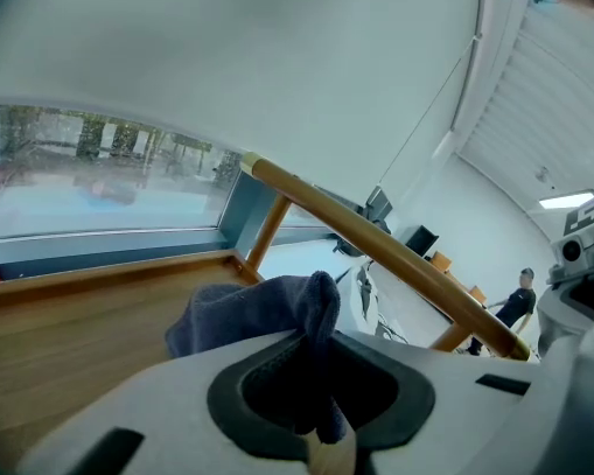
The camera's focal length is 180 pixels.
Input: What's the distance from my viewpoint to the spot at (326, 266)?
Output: That's 38.9 inches.
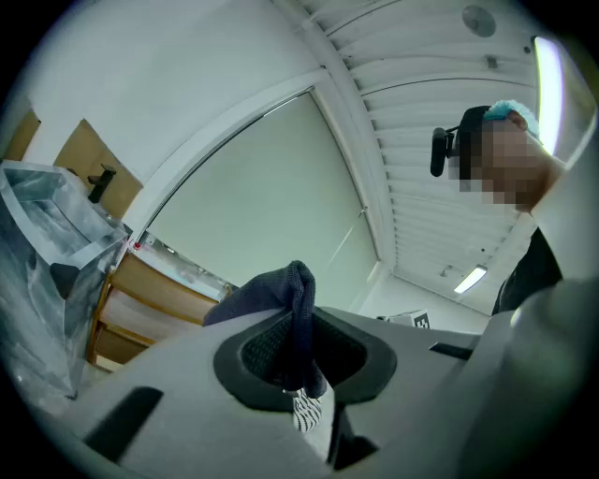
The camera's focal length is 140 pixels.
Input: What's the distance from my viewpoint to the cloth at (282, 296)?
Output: That's 3.9 inches.
